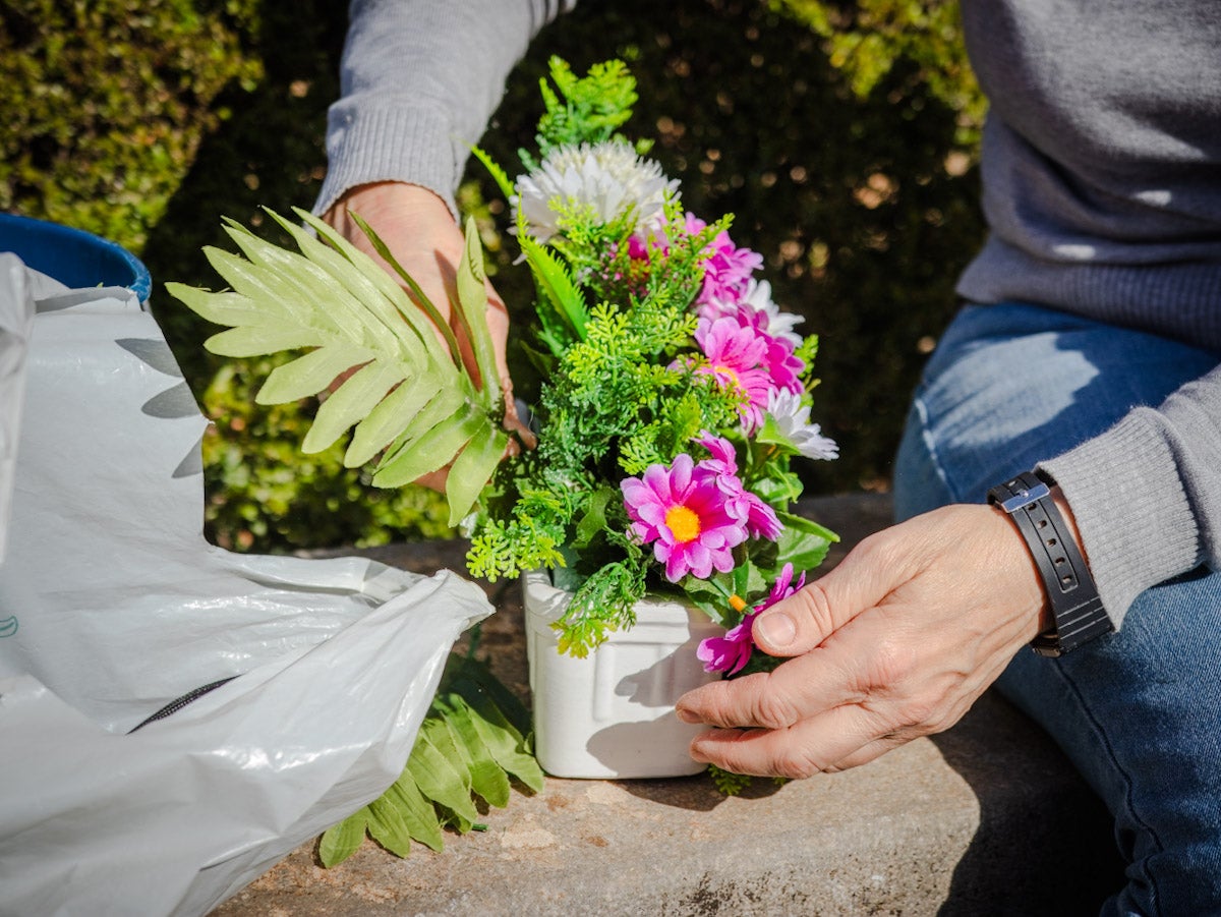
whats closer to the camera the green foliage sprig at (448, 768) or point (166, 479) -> Point (166, 479) is the nearer one.
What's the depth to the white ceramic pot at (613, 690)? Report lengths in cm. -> That's 47.7 cm.
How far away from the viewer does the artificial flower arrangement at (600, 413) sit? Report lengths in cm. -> About 45.3 cm from the camera.
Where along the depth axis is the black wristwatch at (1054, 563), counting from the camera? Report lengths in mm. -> I'd estimate 441 mm.
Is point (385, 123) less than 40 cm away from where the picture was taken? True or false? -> False.
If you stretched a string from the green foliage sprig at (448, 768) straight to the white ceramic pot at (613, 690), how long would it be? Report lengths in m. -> Somewhere around 0.074 m.
